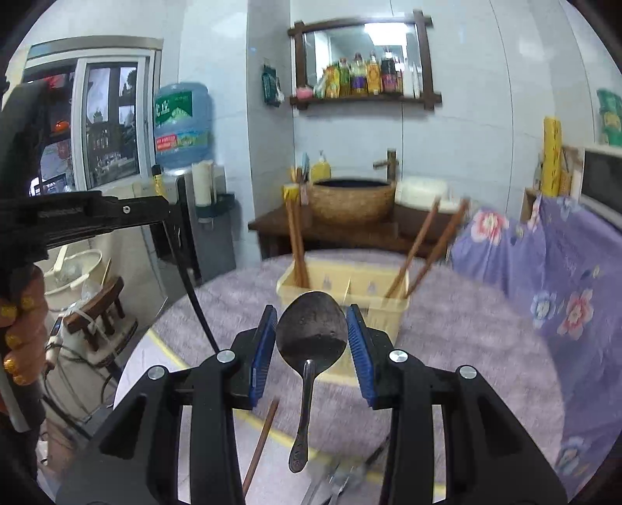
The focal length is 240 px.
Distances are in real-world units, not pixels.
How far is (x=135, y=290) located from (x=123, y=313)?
19.21 inches

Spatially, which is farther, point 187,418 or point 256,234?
point 256,234

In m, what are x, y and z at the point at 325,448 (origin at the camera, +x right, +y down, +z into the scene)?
(0.016, 0.233, 0.210)

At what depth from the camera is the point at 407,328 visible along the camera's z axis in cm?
39.0

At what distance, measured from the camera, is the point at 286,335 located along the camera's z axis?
0.113 m

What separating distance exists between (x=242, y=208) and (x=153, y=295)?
27.08 inches

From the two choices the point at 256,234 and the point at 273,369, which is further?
the point at 256,234

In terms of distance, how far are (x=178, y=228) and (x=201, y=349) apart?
716 mm

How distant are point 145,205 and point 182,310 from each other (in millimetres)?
400

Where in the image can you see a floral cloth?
(564, 272)

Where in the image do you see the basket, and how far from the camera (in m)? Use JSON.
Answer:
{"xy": [385, 311], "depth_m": 0.229}

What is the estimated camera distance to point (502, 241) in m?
0.589

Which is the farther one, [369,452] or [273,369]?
[273,369]

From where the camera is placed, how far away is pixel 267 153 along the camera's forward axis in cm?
106.1

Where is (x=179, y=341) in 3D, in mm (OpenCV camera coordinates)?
(-247, 169, 374)

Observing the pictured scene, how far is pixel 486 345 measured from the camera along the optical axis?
314 millimetres

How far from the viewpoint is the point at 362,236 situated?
2.665 feet

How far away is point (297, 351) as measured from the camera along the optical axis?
110mm

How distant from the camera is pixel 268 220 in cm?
102.9

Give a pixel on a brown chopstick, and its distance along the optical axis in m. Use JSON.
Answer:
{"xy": [260, 447], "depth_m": 0.208}

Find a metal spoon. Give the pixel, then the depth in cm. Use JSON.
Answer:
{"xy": [311, 326], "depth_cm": 11.3}
